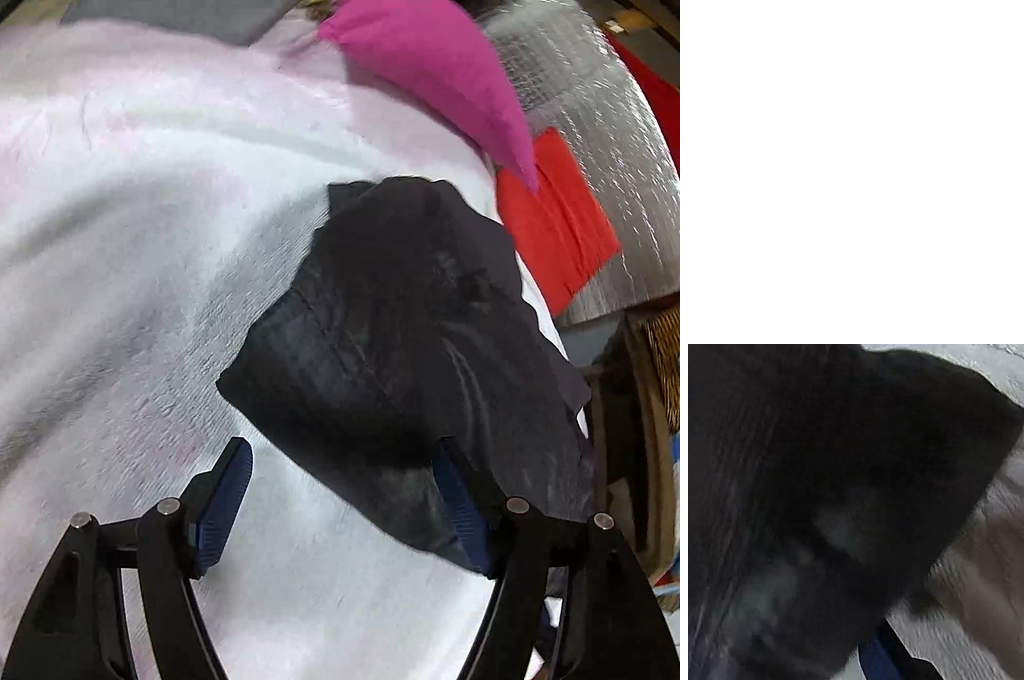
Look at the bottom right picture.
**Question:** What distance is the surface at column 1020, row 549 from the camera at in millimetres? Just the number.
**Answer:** 114

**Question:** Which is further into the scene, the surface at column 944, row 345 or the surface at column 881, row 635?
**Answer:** surface at column 944, row 345

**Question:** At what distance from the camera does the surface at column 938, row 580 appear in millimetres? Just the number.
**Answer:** 133

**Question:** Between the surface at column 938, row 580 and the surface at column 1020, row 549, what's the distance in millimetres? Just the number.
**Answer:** 32

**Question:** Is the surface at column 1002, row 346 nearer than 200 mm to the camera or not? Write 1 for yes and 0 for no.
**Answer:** 1

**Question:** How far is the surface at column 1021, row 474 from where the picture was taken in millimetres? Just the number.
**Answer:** 116

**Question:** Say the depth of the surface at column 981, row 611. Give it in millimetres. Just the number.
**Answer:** 122

